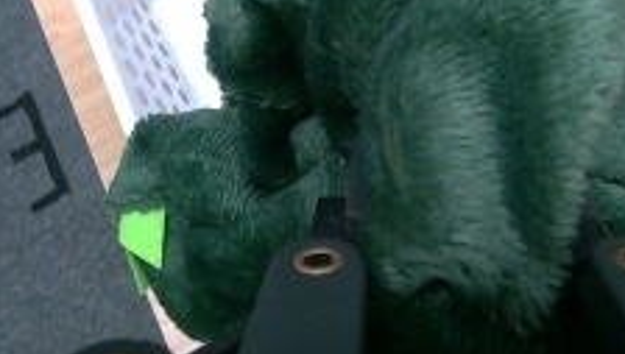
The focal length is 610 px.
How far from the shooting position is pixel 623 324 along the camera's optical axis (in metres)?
0.06

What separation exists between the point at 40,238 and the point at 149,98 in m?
0.82

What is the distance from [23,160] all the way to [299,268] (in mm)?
1053

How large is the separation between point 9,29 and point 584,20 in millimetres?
1164

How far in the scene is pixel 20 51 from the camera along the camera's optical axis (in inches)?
41.50

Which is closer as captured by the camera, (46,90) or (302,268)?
(302,268)

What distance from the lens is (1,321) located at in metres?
0.99

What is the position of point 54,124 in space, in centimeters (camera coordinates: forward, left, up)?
(101.9, 41.2, 8.8)

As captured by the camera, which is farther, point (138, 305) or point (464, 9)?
point (138, 305)

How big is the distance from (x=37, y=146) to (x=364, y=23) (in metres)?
1.04

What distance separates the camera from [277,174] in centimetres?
11.9

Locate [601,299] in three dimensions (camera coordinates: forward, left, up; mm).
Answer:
(66, -33, -14)

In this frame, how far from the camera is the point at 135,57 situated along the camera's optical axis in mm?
273

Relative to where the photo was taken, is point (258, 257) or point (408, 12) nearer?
point (408, 12)

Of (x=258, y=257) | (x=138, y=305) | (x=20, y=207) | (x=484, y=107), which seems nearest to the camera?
(x=484, y=107)

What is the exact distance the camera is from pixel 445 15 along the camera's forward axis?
0.07m

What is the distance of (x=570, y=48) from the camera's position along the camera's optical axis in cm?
6.1

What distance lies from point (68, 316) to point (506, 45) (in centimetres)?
100.0

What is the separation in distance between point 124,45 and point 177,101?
3.8cm

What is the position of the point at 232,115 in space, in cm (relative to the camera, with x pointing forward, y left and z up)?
(12.6, 1.6, 1.3)

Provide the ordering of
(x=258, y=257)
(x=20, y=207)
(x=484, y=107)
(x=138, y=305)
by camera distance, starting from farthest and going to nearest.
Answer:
(x=20, y=207), (x=138, y=305), (x=258, y=257), (x=484, y=107)

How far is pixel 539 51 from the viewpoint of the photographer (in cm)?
6.3

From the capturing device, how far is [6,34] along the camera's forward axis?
3.495 ft
